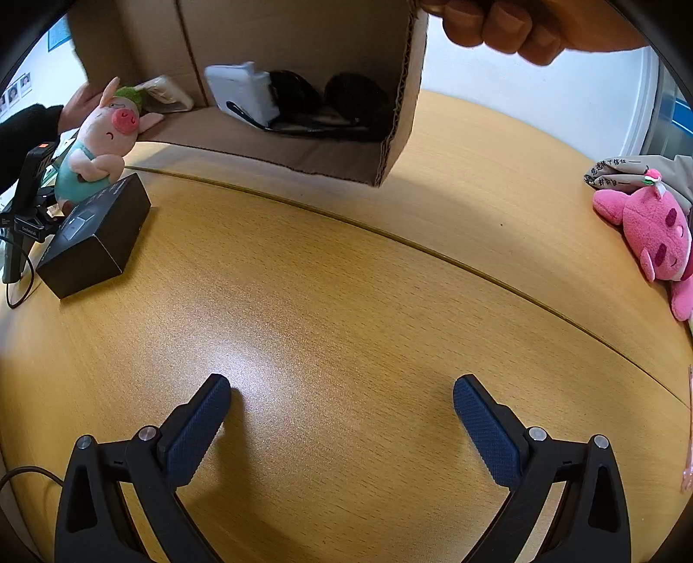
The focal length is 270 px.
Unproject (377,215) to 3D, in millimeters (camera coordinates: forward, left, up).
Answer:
(178, -24, 59)

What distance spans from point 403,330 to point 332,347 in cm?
3.7

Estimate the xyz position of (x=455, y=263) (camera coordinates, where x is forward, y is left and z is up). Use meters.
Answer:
(0.157, -0.072, 0.023)

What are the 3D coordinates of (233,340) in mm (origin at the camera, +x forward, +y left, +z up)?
(130, 57, -22)

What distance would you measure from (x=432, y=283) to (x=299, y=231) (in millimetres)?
93

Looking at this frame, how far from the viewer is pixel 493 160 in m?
0.246

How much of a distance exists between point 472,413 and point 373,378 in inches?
1.88

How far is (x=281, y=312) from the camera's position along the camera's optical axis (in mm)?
140

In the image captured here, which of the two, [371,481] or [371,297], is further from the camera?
[371,297]

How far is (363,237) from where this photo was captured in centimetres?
16.9

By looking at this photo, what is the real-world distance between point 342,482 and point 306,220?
0.522 ft

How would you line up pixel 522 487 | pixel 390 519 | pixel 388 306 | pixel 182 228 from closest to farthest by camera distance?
pixel 522 487
pixel 390 519
pixel 388 306
pixel 182 228

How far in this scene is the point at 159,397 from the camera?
0.359ft

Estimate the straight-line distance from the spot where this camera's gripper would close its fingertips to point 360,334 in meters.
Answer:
0.020

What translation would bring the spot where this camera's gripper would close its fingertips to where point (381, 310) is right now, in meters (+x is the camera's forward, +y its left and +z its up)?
(0.010, -0.019, 0.030)

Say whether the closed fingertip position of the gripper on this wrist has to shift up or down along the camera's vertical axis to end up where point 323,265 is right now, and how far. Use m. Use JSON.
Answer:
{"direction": "up", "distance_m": 0.057}

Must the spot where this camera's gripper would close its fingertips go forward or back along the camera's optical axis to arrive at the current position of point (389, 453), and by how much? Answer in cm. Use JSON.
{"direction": "back", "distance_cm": 3.1}

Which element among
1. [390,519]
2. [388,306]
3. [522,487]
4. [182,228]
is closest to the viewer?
[522,487]

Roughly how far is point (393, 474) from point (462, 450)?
0.033 metres

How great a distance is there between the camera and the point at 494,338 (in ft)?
0.420

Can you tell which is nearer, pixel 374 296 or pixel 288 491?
pixel 288 491

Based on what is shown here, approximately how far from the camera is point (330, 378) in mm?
119

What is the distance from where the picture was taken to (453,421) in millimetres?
106

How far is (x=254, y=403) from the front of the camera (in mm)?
112

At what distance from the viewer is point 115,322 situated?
0.134 m

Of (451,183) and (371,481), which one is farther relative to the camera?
(451,183)
